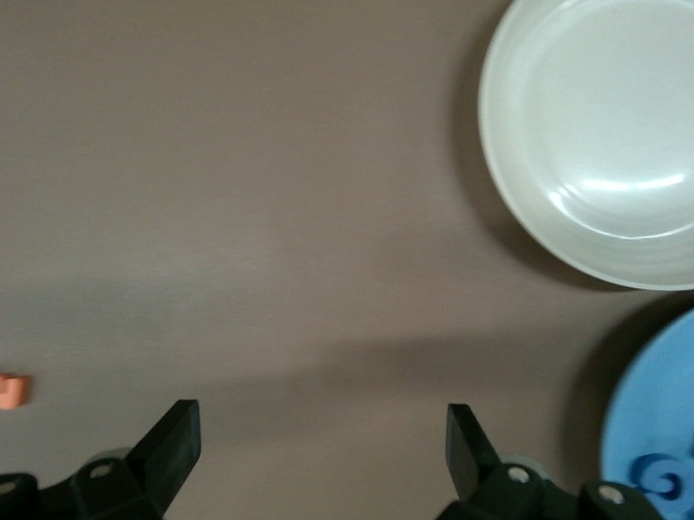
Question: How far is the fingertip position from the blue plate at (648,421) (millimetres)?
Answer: approx 202 mm

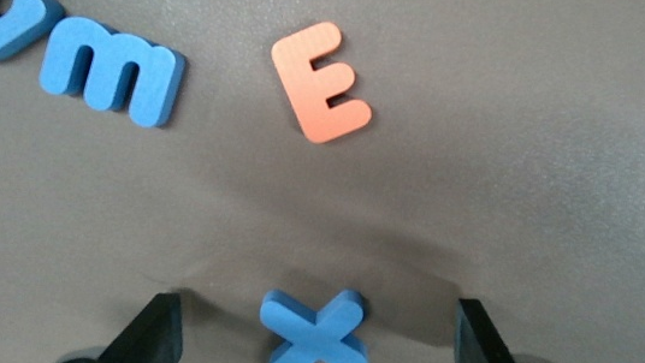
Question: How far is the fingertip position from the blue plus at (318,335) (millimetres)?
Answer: approx 22 mm

